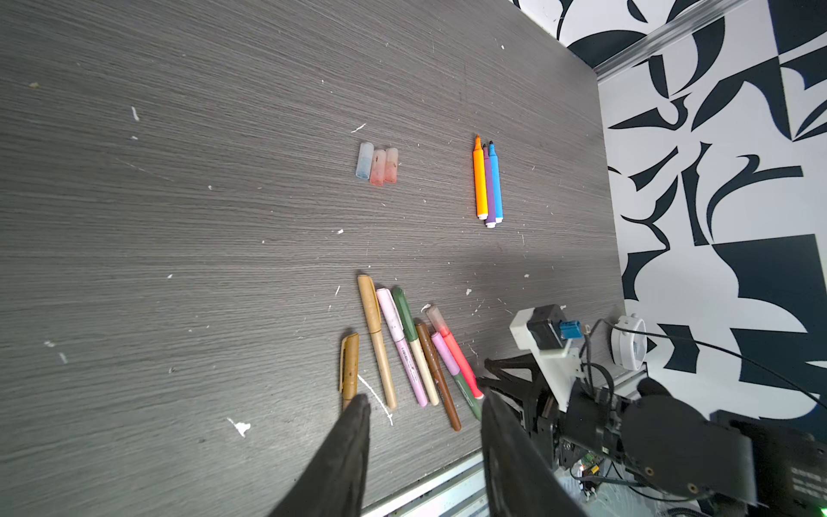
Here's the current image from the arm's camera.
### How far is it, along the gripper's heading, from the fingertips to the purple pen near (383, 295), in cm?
about 19.8 centimeters

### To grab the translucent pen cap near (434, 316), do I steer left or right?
right

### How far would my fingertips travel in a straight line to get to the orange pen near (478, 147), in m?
about 0.402 meters

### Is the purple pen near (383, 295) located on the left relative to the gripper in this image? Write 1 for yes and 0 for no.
1

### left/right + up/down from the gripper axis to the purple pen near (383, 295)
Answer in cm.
left 4.0 centimeters, then down 9.7 centimeters

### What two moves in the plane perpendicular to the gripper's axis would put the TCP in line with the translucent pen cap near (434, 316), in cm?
right 1.7 centimeters, then down 14.3 centimeters

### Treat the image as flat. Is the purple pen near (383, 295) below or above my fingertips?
above

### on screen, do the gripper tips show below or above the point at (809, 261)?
below

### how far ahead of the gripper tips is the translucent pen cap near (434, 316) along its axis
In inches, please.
about 8.6 inches

